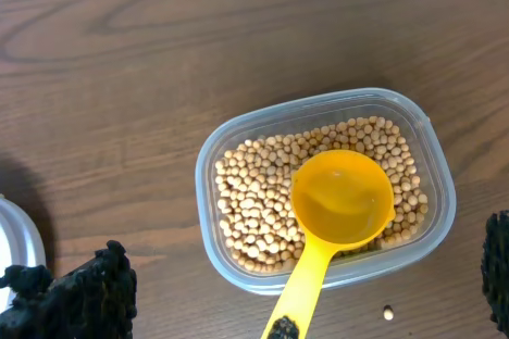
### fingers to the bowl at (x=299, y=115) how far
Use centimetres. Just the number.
16.2

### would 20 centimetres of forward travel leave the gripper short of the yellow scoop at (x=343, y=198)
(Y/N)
N

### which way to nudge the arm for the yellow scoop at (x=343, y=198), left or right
right

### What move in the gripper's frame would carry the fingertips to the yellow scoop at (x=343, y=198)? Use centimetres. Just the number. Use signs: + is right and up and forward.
3.1, -5.9, 12.5

